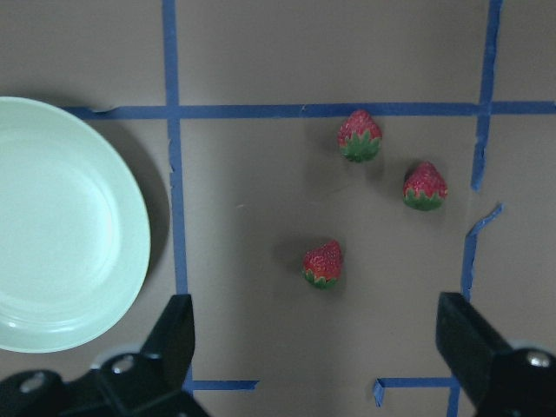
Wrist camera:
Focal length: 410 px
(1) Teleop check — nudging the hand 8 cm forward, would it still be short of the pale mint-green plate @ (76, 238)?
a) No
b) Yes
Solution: b) Yes
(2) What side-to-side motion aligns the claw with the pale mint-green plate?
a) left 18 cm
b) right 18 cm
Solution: a) left 18 cm
